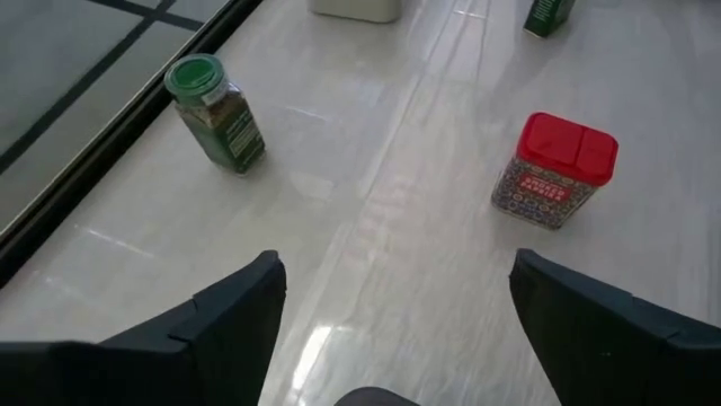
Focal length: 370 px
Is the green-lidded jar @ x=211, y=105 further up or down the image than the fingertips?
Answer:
The green-lidded jar @ x=211, y=105 is further up in the image.
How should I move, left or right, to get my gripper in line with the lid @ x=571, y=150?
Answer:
From what I can see, right.
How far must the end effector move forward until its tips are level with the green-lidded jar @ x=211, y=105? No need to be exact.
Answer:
21 cm or so.
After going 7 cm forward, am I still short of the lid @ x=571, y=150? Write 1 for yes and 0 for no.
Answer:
1
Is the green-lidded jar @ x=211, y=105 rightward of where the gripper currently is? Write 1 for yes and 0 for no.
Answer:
0
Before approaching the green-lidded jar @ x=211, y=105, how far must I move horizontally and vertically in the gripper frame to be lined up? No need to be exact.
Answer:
Go 13 cm to the left and 3 cm up.
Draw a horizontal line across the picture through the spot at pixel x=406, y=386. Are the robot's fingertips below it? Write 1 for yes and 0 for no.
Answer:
0.
